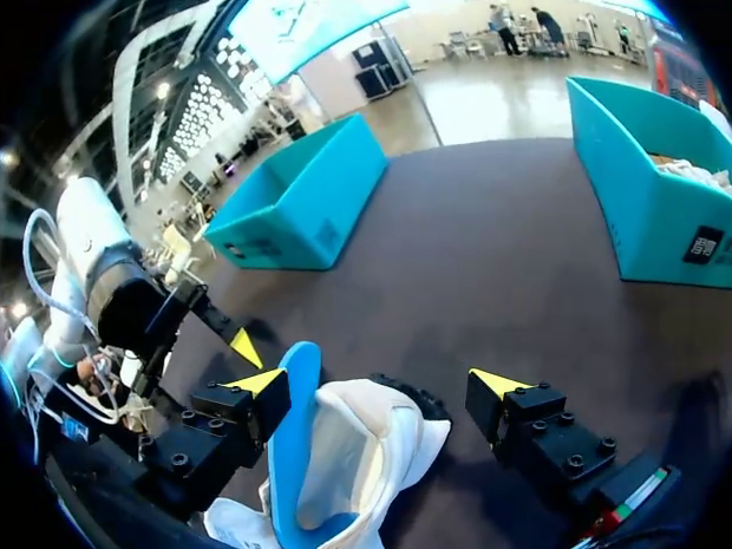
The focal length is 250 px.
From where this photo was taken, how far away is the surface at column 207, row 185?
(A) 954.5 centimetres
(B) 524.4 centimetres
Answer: (B)
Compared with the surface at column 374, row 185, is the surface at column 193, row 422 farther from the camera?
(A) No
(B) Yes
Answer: (A)
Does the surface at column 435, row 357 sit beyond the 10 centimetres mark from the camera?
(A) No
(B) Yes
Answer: (B)
